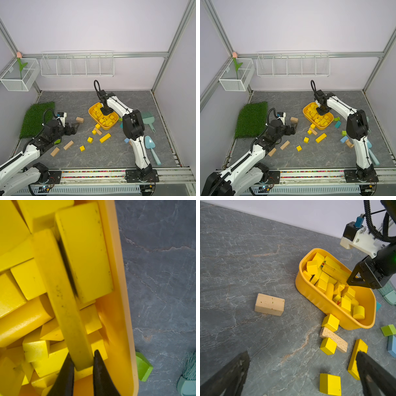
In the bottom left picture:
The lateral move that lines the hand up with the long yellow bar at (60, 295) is 14 mm left.
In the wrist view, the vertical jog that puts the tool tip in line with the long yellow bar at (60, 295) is 57 mm up.
